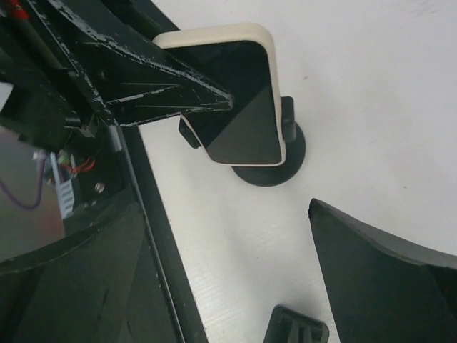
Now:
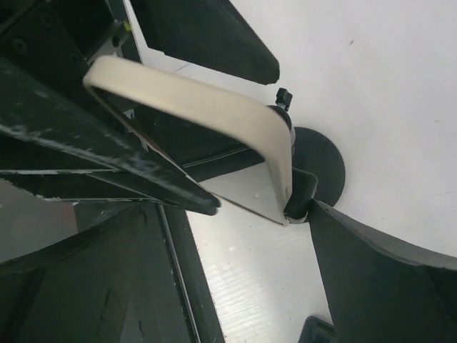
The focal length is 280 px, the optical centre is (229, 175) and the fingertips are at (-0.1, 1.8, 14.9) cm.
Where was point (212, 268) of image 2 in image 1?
[193, 270]
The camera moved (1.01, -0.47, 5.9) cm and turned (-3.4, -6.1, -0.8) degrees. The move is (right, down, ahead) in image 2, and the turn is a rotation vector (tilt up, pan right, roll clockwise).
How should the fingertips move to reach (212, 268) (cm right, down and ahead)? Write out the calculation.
Same point in image 1: (193, 270)
Lens distortion: small
Without the rotation = (193, 270) rotated by (3.4, 6.1, 0.8) degrees = (222, 251)
Shift in y = 251 - 268 = -17 px
Pixels from centre = 251 - 175 = 76 px
Depth = (focal length * move down - pixels from centre * move ahead) / shift = (280 * (-0.47) - 76 * 5.9) / (-17) = (-131.6 - 448.4) / (-17) = -580 / (-17) = 34.1 cm
Right of the camera = (x - centre x) * depth / focal length = (212 - 229) * 34.1 / 280 = -2.1 cm
Down from the camera = (y - centre y) * depth / focal length = (268 - 175) * 34.1 / 280 = 11.3 cm
Offset = (right, down, depth) - fingertips = (-2.1, 11.3, 34.1) - (-0.1, 1.8, 14.9) = (-2.0, 9.5, 19.2) cm
Is that point where the fingertips would close? no
